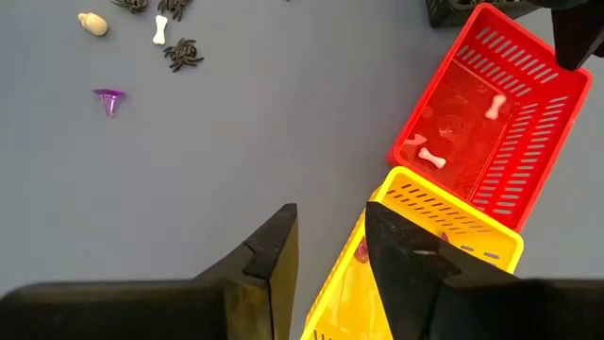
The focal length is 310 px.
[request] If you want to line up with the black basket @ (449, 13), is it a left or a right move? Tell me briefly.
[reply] Measured against the claw, the black basket @ (449, 13) lies right.
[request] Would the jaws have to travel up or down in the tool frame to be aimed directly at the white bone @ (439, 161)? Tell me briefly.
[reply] It's down.
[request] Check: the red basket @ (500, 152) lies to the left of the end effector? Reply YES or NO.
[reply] NO
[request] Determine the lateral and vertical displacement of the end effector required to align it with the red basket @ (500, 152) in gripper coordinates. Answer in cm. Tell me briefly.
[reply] Shift 17.5 centimeters right and 3.0 centimeters down.
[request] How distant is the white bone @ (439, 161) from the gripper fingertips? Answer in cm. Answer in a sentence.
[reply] From the end effector fingertips to the white bone @ (439, 161) it is 20.3 centimeters.
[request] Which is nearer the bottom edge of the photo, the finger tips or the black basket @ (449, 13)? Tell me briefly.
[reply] The finger tips are closer to the bottom edge than the black basket @ (449, 13).
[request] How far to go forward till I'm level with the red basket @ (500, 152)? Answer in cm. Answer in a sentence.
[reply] The approach depth from the fingertips to the red basket @ (500, 152) is about 17.6 centimeters.
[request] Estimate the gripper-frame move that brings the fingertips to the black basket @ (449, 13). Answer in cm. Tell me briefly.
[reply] It's 11.6 centimeters right, 8.8 centimeters up and 19.4 centimeters forward.
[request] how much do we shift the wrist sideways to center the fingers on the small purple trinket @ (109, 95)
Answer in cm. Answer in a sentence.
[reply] The lateral shift required before the jaws line up with the small purple trinket @ (109, 95) is 17.0 centimeters left.
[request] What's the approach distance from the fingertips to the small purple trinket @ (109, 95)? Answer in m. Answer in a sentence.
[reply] The fingertips would draw level with the small purple trinket @ (109, 95) after a forward move of 0.162 meters.
